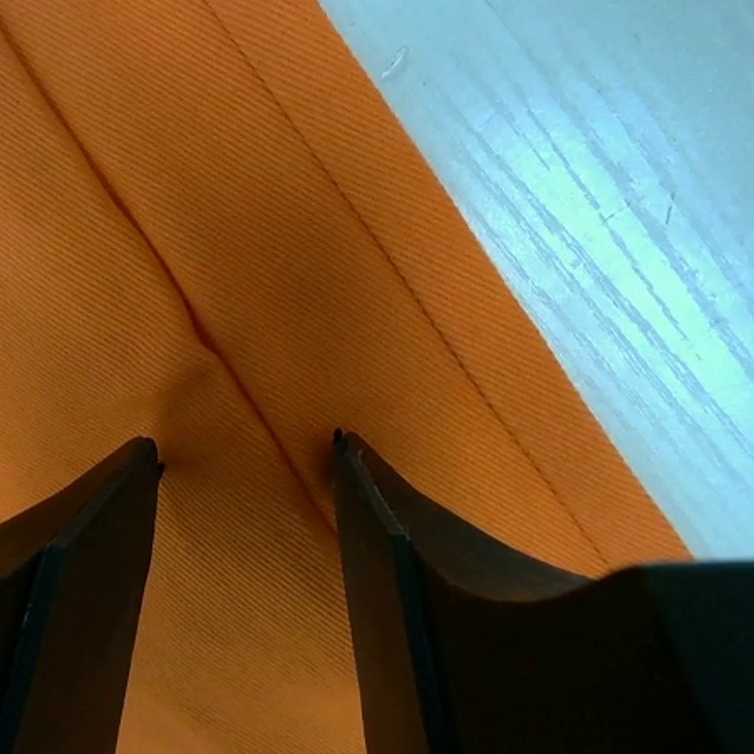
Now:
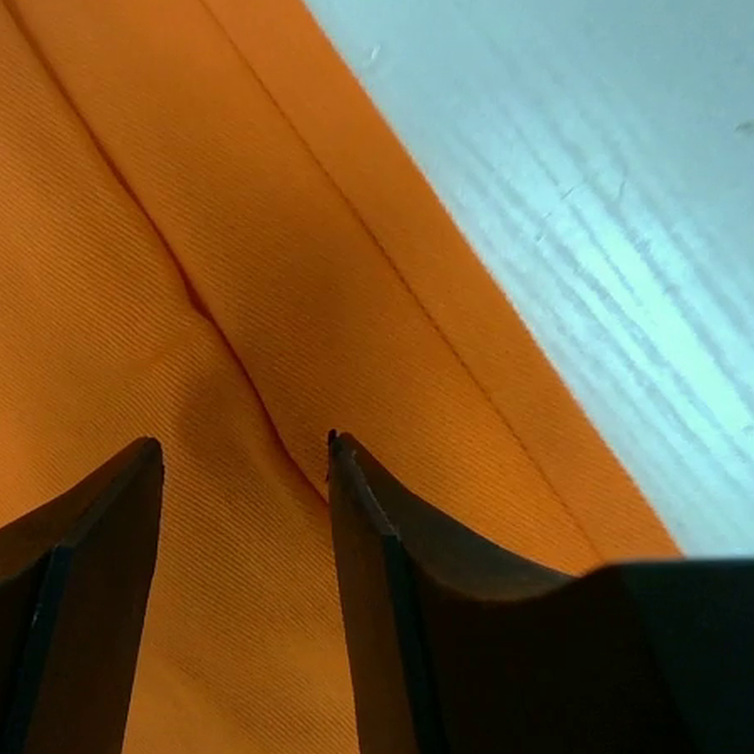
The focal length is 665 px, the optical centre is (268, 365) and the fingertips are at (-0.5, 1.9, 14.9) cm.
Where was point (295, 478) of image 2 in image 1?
[301, 501]
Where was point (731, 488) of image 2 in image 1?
out of view
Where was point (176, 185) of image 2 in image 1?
[181, 209]
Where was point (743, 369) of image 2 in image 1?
out of view
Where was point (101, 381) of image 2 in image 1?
[99, 417]
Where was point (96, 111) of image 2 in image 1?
[89, 127]
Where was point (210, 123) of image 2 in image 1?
[216, 140]
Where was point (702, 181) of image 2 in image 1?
out of view
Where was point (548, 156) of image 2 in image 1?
[589, 177]
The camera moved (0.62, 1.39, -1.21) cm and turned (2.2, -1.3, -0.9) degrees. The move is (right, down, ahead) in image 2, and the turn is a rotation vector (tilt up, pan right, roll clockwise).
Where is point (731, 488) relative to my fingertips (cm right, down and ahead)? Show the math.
Same point in image 1: out of view, so can't triangulate
Depth by eye ≈ 14.2 cm
Right of the camera = (x − centre x) × depth ÷ focal length = (731 − 268) × 14.2 ÷ 665 = 9.9 cm
Down from the camera = (y − centre y) × depth ÷ focal length = (488 − 365) × 14.2 ÷ 665 = 2.6 cm
Offset = (right, down, depth) − fingertips = (9.9, 2.6, 14.2) − (-0.5, 1.9, 14.9) = (10.4, 0.7, -0.7) cm
Between the fingers? no
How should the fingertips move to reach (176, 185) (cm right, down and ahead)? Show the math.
Same point in image 1: (181, 209)
Lens distortion: small
Without the rotation = (181, 209) rotated by (-2.2, 1.3, 0.9) degrees = (199, 235)
Parallax in y = 235 − 185 = 50 px
Pixels from centre = 235 − 365 = -130 px
Depth = (focal length × move down − pixels from centre × move ahead) ÷ parallax = (665 × 1.39 − (-130) × (-1.21)) ÷ 50 = (924.35 − 157.3) ÷ 50 = 767.05 ÷ 50 = 15.3 cm
Right of the camera = (x − centre x) × depth ÷ focal length = (176 − 268) × 15.3 ÷ 665 = -2.1 cm
Down from the camera = (y − centre y) × depth ÷ focal length = (185 − 365) × 15.3 ÷ 665 = -4.1 cm
Offset = (right, down, depth) − fingertips = (-2.1, -4.1, 15.3) − (-0.5, 1.9, 14.9) = (-1.6, -6.0, 0.4) cm
Between the fingers? no
